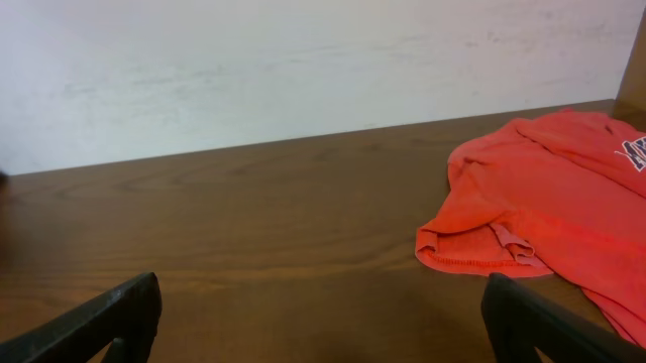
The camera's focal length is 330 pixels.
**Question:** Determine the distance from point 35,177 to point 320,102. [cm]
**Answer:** It's about 55.9 cm.

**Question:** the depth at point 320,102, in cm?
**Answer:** Depth: 57.7 cm.

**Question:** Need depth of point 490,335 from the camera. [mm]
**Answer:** Its depth is about 93 mm.

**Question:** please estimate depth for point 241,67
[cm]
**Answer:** It's about 54.5 cm away.

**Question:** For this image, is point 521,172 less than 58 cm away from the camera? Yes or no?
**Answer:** Yes

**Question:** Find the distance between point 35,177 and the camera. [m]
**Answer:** It's roughly 0.616 m from the lens.

